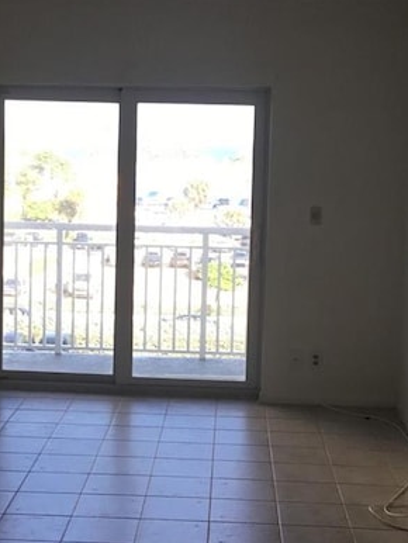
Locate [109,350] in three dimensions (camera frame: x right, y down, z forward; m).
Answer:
(-0.63, 0.53, 6.34)

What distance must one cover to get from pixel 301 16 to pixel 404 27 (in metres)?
0.61

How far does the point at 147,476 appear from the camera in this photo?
4605 millimetres

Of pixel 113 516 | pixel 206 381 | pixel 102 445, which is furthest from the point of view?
pixel 206 381

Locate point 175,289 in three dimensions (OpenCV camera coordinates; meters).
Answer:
(-0.19, 0.11, 6.26)

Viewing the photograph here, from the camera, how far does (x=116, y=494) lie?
14.2 feet

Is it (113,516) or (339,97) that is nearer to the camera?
(113,516)

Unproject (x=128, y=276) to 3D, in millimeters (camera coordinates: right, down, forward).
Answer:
(-485, 31, 6118)

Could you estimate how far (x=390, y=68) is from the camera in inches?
226

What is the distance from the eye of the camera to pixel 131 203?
606cm

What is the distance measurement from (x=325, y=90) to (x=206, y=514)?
281 cm

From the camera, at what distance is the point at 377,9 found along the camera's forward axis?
18.7 feet

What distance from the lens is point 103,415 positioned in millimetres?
5633

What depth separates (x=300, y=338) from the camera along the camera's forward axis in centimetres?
599

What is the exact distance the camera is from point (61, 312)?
6.35 m

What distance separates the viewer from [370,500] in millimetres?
4394

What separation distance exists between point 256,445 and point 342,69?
2.31 m

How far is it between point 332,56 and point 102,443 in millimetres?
2668

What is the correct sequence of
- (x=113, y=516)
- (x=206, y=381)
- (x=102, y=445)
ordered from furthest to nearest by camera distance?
1. (x=206, y=381)
2. (x=102, y=445)
3. (x=113, y=516)

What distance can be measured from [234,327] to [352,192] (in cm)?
120

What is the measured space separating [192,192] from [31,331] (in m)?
1.45
